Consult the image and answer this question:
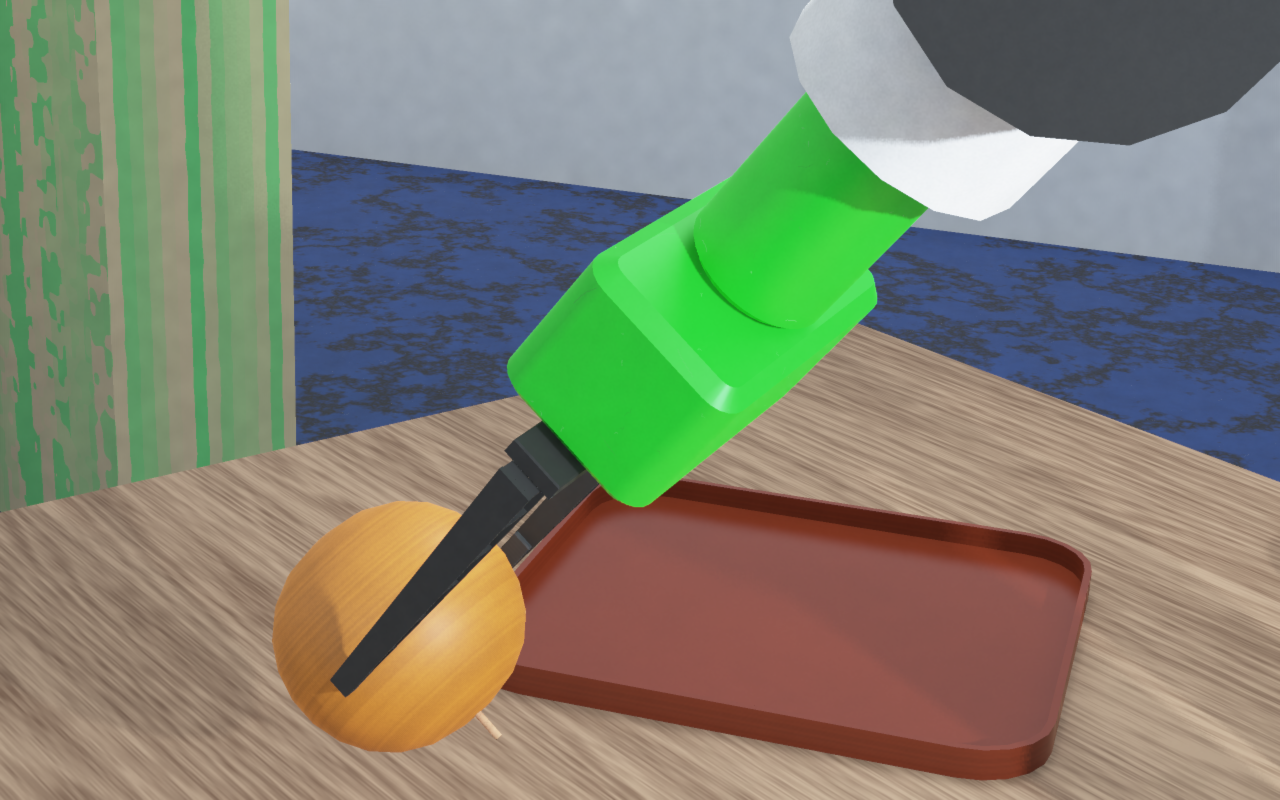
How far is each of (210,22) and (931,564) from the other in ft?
4.577

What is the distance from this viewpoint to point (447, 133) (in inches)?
166.36

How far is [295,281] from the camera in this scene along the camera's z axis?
11.315 feet

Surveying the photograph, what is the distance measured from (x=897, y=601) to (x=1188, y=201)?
3091 mm

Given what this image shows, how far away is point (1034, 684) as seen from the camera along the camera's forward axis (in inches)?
31.60

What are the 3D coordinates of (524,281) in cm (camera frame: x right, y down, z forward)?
(-20.1, -20.7, 350.7)

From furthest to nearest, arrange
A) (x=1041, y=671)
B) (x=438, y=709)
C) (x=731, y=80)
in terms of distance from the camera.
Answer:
(x=731, y=80) > (x=1041, y=671) > (x=438, y=709)

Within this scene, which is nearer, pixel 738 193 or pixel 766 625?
pixel 738 193

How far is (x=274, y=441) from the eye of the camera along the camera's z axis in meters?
2.292

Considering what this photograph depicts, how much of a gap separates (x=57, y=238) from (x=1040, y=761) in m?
1.666

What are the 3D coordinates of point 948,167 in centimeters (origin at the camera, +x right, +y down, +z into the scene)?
(7.0, -5.3, 45.7)

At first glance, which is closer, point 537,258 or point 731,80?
point 537,258

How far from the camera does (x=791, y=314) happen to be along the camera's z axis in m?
0.511

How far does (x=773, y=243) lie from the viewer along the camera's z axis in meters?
0.497

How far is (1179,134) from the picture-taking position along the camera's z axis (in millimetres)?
3750

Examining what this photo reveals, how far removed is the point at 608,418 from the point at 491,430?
0.544m

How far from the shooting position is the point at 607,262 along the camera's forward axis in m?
0.498
